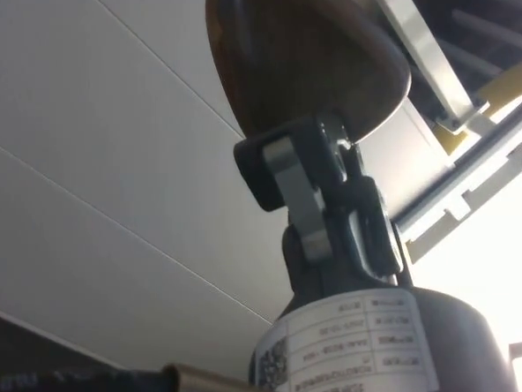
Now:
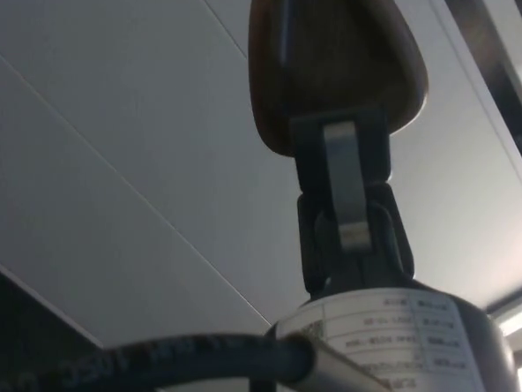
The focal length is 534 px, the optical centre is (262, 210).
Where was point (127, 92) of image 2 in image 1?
[12, 79]
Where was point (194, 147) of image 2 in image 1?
[92, 123]
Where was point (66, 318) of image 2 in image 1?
[0, 313]
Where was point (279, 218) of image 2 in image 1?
[190, 177]
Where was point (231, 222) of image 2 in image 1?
[145, 189]
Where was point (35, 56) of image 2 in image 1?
out of view
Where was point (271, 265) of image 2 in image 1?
[191, 222]
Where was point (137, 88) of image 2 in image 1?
[22, 74]
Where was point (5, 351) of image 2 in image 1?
out of view
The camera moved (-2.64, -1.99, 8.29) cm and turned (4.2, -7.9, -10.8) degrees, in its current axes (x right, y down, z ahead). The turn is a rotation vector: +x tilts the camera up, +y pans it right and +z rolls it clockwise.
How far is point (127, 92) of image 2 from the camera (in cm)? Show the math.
Same point in image 1: (12, 79)
Lens distortion: small
With the camera's turn undone = (12, 79) rotated by (-4.2, 7.9, 10.8) degrees = (123, 90)
Parallax in x = 123 - 127 = -4 px, too small to triangulate
Depth by eye: about 112.4 cm
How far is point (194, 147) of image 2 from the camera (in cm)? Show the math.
Same point in image 1: (92, 123)
Lens distortion: small
With the camera's turn undone = (92, 123) rotated by (-4.2, 7.9, 10.8) degrees = (186, 142)
Parallax in x = 186 - 194 = -8 px, too small to triangulate
Depth by eye: about 118.9 cm
